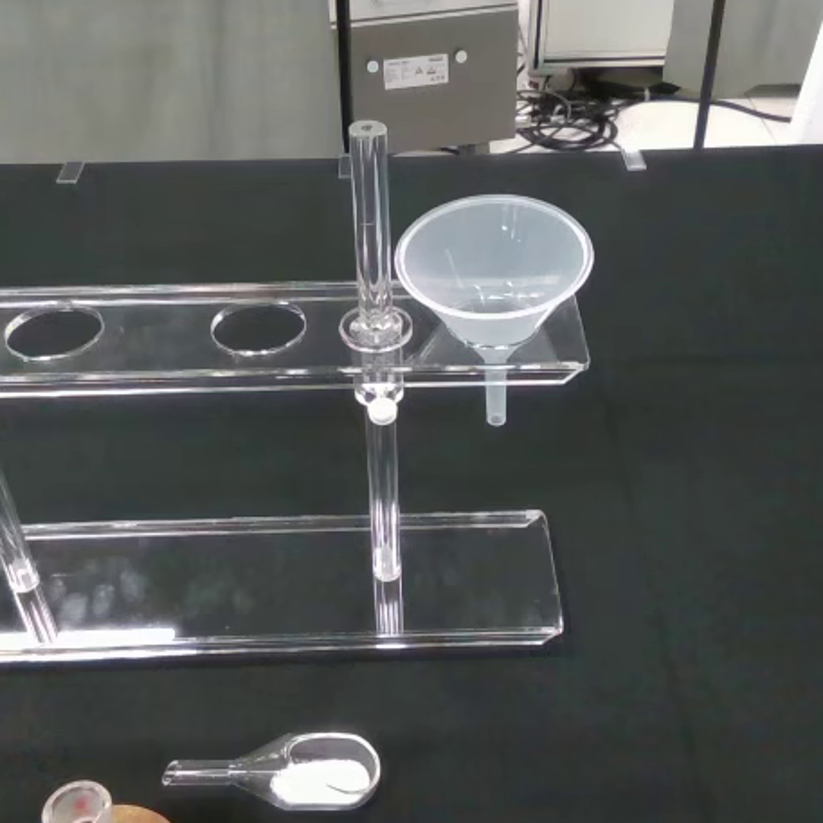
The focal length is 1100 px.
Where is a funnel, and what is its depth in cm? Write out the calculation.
Pixel: (494, 281)
Edge pixels: (399, 244), (542, 327)
Apparent size = √((542 - 399)² + (327 - 244)²) = 165 px
Actual size ≈ 7.8 cm
Depth = focal length · actual size / apparent size = 1100 · 7.8 / 165 = 52.0 cm
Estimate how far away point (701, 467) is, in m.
0.725
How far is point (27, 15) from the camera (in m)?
1.802
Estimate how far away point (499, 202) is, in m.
0.531
